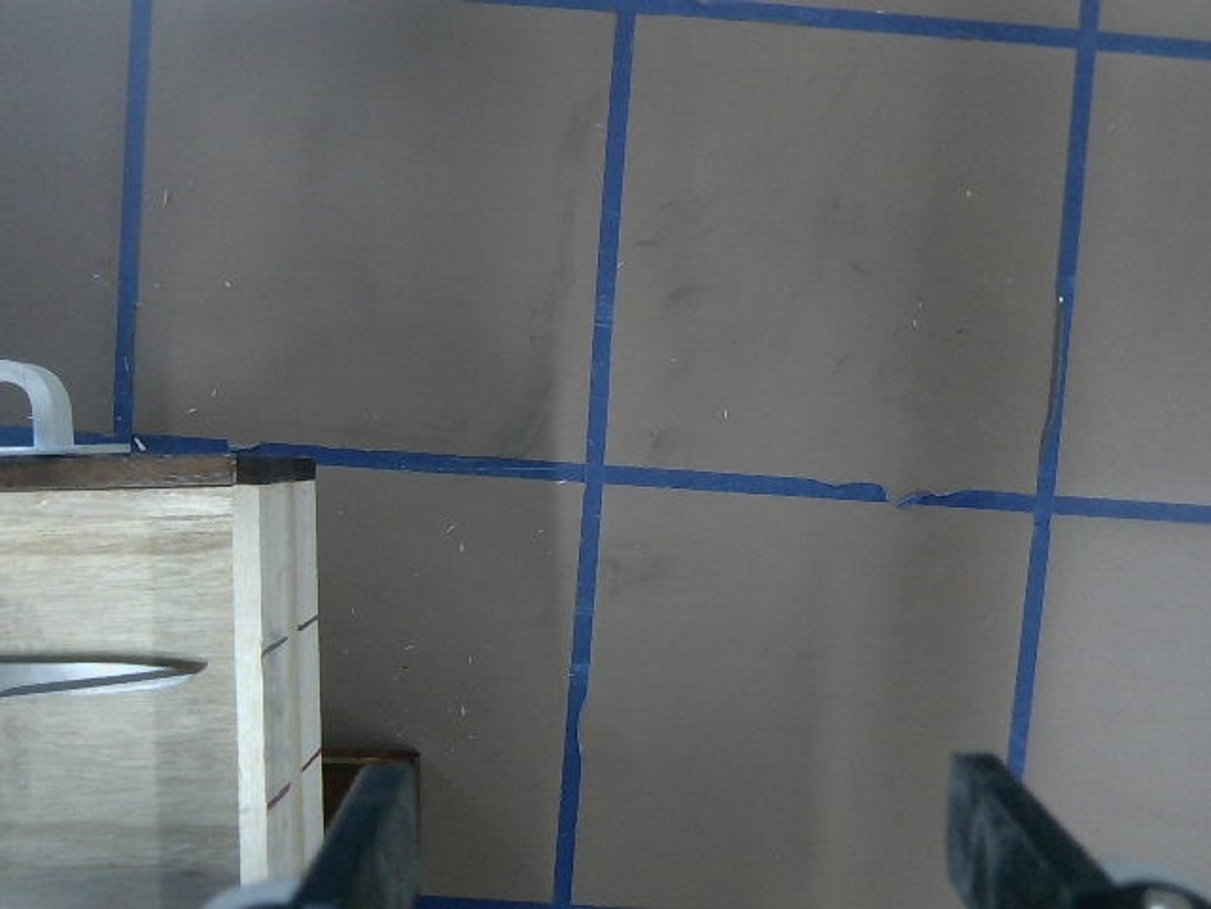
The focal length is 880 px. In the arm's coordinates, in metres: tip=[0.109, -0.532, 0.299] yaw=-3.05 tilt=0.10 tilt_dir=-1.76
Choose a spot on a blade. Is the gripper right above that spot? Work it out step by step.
Blade: pixel (23, 673)
Where the gripper would land: (622, 562)
Offset right in the picture ≈ -0.238 m
Offset up in the picture ≈ -0.024 m
Picture right, in the arm's axes = (cos(yaw), sin(yaw)) = (cos(-3.05), sin(-3.05)) = (-0.996, -0.091)
Picture up, in the arm's axes = (-sin(yaw), cos(yaw)) = (0.091, -0.996)
Move = offset right · picture right + offset up · picture up = -0.238 · (-0.996, -0.091) + (-0.024) · (0.091, -0.996) = (0.235, 0.046) m
New position = tip + move = (0.109, -0.532) + (0.235, 0.046) = (0.344, -0.486) m
Distance to move = √(0.235² + 0.046²) = 0.239 m
Lined up (within 0.02 m)? 0.239 ≥ 0.02, so no
